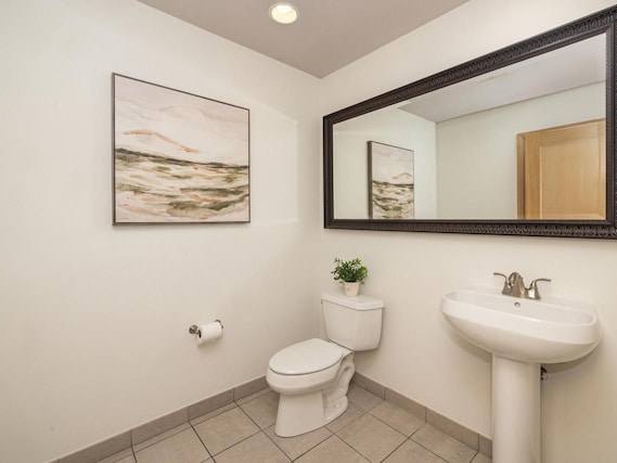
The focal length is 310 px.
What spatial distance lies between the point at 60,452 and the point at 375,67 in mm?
2723

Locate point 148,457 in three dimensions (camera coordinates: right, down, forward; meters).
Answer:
(-0.80, 1.13, 1.58)

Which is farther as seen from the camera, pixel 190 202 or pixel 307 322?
pixel 307 322

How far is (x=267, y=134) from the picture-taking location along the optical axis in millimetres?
2159

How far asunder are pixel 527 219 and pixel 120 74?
210cm

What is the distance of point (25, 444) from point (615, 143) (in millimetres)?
2745

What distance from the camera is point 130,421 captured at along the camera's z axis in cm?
167

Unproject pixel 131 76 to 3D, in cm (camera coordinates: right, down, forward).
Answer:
(-92, -81, 164)

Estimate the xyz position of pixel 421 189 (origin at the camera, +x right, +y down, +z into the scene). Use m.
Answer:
(0.67, -0.25, 1.78)

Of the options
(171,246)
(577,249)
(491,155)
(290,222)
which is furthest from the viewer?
(290,222)

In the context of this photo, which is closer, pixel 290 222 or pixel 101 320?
pixel 101 320

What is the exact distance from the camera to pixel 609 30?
3.68ft

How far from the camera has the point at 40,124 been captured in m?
1.42

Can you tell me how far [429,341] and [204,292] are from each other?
4.51ft

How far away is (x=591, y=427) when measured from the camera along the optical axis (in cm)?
122

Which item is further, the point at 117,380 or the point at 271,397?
the point at 271,397

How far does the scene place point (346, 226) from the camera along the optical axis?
7.29ft

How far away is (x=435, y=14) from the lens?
5.48 feet

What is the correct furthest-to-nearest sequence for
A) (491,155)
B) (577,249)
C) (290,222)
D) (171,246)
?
1. (290,222)
2. (171,246)
3. (491,155)
4. (577,249)

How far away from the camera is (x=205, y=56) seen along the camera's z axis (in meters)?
1.89

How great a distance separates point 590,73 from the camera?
118 centimetres

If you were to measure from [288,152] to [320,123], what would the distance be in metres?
0.42

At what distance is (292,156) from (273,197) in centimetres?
36
